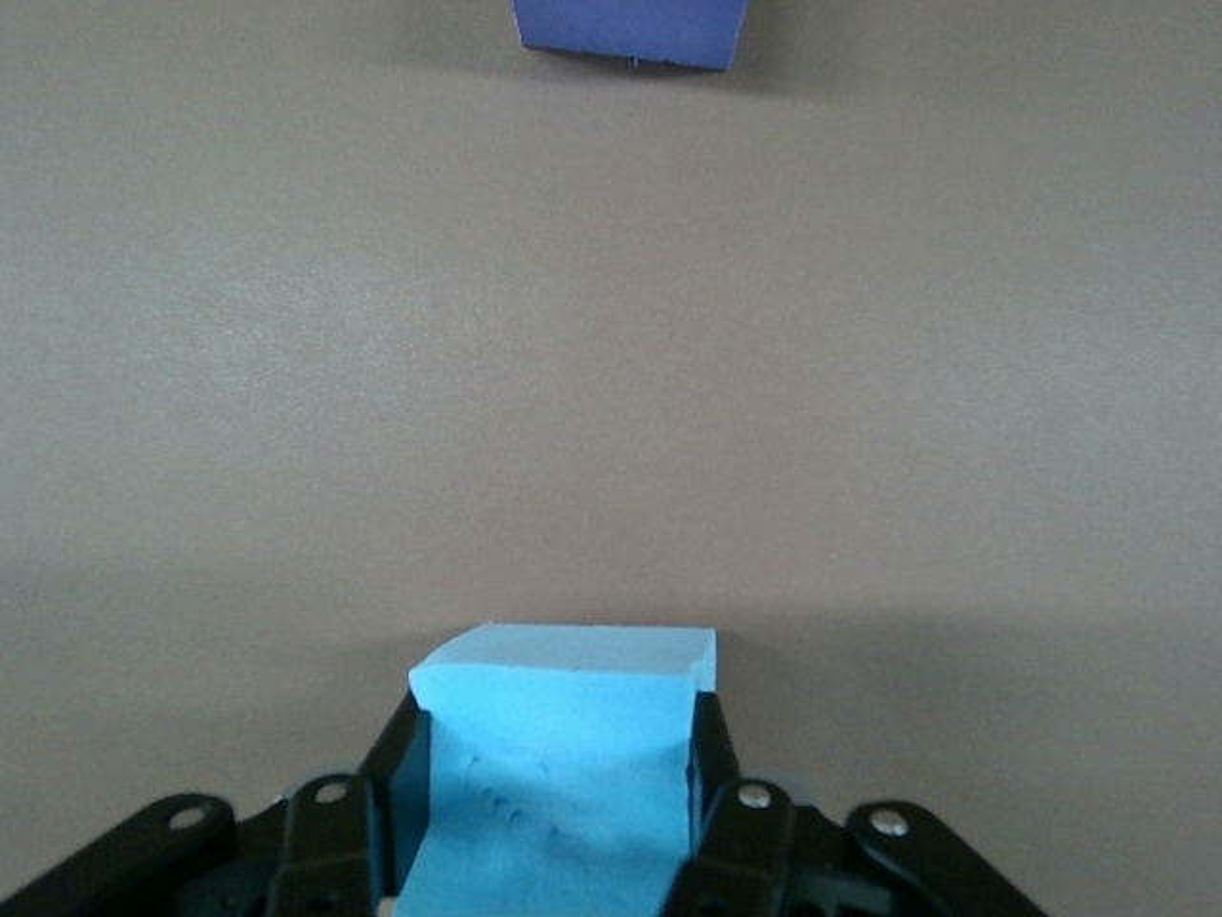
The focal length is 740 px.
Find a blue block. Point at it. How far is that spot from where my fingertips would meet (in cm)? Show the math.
Where the fingertips would meet: at (567, 730), depth ≈ 16.4 cm
Blue block: at (694, 33), depth ≈ 18.8 cm
Ahead = object depth - fingertip depth = 18.8 - 16.4 = 2.4 cm
Right of the fingertips ≈ 3.1 cm
Down from the fingertips ≈ -16.9 cm
Straight-line distance = sqrt(ahead^2 + right^2 + down^2) = sqrt(2.4^2 + 3.1^2 + (-16.9)^2) = 17.3 cm
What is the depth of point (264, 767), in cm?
19.5
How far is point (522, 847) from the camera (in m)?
0.136
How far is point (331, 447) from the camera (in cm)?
19.8
